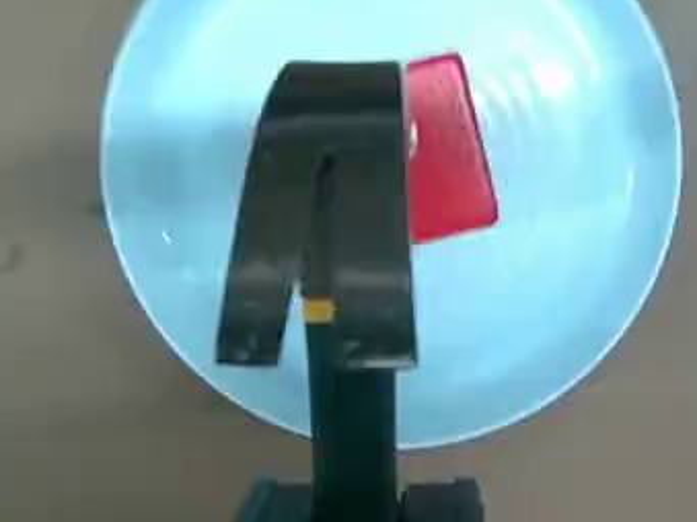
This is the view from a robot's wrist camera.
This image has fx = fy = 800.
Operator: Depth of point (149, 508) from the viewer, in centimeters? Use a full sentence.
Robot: From where the picture was taken, point (149, 508) is about 29.7 cm away.
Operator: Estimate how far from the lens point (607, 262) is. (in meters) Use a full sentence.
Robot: Point (607, 262) lies at roughly 0.265 m from the camera.
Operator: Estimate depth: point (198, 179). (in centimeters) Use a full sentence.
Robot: The z-distance from the camera to point (198, 179) is 26.7 cm.
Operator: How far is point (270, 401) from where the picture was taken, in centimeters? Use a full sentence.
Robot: Point (270, 401) is at a depth of 26.9 cm.
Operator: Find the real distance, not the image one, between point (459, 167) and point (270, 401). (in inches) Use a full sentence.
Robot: Measured in 3D, the distance from point (459, 167) to point (270, 401) is 4.1 in.
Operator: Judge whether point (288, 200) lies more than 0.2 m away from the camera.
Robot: No.
